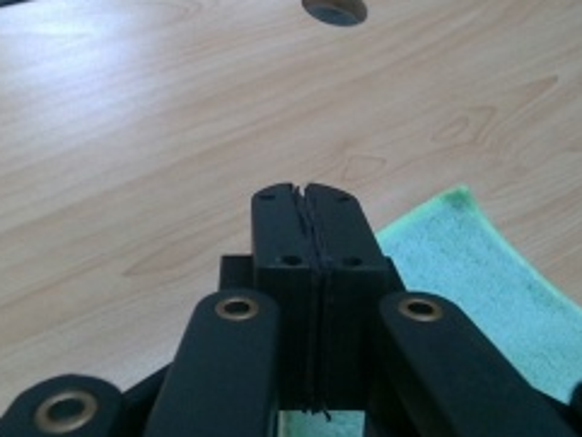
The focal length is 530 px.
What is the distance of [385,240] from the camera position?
265mm

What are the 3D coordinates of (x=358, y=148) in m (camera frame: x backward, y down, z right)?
(-0.305, -0.040, 0.038)

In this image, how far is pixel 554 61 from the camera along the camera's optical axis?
39.5cm

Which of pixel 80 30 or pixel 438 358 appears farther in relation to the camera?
pixel 80 30

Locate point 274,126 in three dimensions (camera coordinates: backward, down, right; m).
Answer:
(-0.302, -0.052, -0.010)

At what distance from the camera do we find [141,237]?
243 mm

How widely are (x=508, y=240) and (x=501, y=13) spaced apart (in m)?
0.228

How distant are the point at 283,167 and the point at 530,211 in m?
0.140

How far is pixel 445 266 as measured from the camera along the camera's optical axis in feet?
0.860

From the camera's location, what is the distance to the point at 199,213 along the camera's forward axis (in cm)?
25.7

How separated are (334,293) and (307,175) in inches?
7.86

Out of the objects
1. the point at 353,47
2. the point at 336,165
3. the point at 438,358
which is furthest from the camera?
the point at 353,47

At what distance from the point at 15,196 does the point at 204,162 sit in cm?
9.4

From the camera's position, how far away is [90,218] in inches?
9.63

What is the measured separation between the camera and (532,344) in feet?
0.802

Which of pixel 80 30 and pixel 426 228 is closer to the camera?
pixel 426 228

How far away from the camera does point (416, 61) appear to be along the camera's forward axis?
0.365m

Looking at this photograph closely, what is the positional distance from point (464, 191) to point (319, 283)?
0.225 metres

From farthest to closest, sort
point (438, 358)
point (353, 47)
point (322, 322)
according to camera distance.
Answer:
point (353, 47)
point (322, 322)
point (438, 358)

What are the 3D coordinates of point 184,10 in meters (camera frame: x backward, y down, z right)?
(-0.355, -0.140, -0.072)

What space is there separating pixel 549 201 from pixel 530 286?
0.218ft

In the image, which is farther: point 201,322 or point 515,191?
point 515,191

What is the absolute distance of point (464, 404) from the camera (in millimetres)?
59
